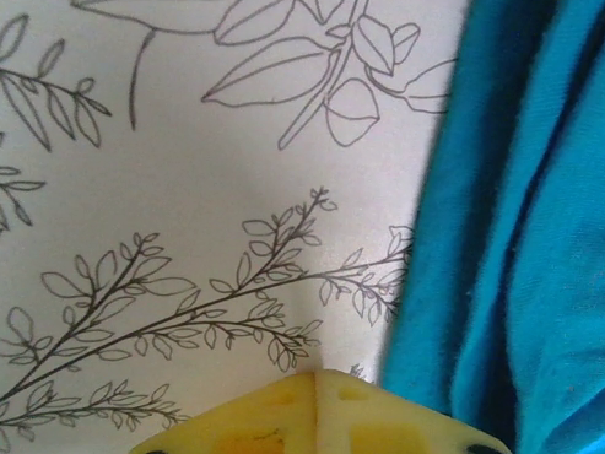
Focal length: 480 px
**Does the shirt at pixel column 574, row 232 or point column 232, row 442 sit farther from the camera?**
The shirt at pixel column 574, row 232

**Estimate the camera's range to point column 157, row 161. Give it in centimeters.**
Around 6.2 cm

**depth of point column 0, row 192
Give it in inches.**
Around 2.2 in

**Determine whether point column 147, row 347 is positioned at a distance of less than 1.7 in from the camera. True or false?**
False

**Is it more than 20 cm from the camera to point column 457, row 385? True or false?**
False

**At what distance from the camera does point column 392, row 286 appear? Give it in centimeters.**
Around 8.9 cm

